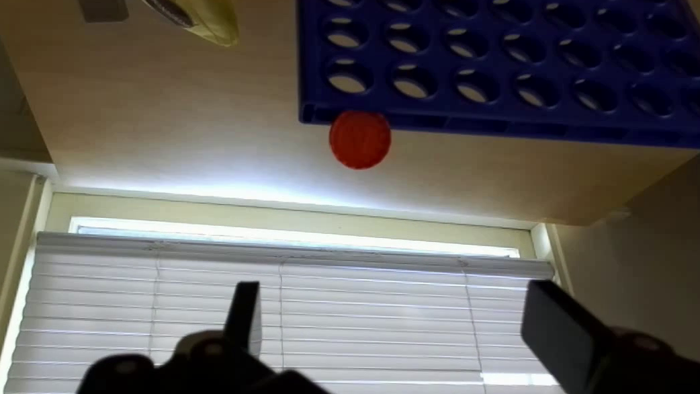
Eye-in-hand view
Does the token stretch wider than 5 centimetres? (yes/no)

No.

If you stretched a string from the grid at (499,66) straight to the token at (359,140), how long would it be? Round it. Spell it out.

Ten centimetres.

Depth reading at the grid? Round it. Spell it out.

Twenty-seven centimetres.

